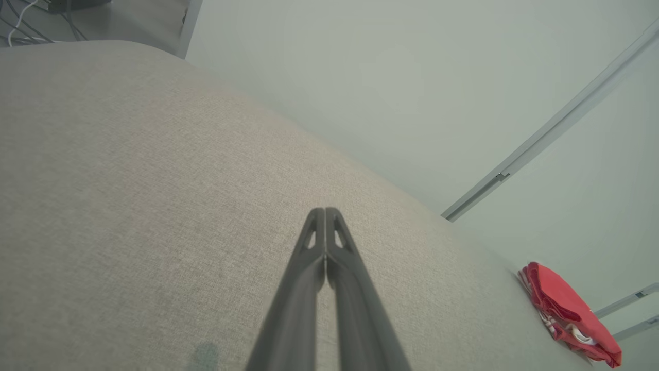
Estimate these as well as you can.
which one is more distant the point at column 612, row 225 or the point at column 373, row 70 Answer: the point at column 612, row 225
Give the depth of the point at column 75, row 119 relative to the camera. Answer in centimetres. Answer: 20 cm
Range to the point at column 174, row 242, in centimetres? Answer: 18 cm
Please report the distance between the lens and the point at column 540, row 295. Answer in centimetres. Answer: 49 cm
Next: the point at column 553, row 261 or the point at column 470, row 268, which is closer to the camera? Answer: the point at column 470, row 268
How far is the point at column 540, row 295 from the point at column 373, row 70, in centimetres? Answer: 64 cm
